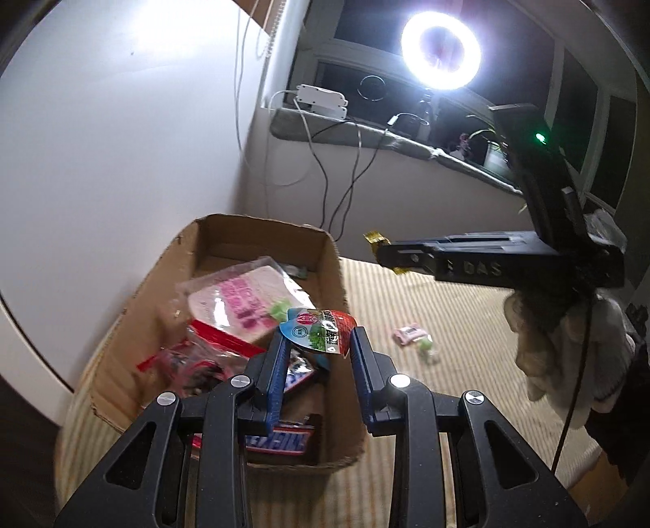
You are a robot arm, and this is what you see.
<question>What depth does the camera see the pink-printed bread pack at <240, 307> at (cm)? Just the number.</question>
<answer>20.5</answer>
<question>Guess how far the pink candy at <410, 334> is from the lens. Give it in cm. Just the number.</question>
<answer>27.2</answer>
<question>Say the depth of the cardboard box at <339, 284>. Give it in cm. Just the number.</question>
<answer>23.1</answer>
<question>Depth check: is point <362, 350> in front of the striped cloth at <447, 325> from the camera's point of view? Answer yes or no.</question>
<answer>Yes.</answer>
<question>How far into the scene is point <207, 265>, counting from the camera (cm)? Just the number.</question>
<answer>28.8</answer>
